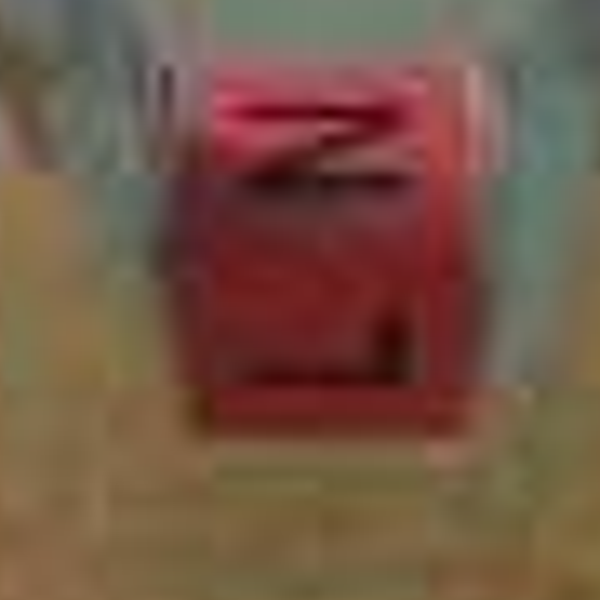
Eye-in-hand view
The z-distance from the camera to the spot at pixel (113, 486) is 31.1 centimeters.
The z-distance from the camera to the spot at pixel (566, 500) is 28.2 centimeters.
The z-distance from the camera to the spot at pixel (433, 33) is 40.0 centimeters.
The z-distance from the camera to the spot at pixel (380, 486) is 29.5 centimeters.
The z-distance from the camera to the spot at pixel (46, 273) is 37.2 centimeters.
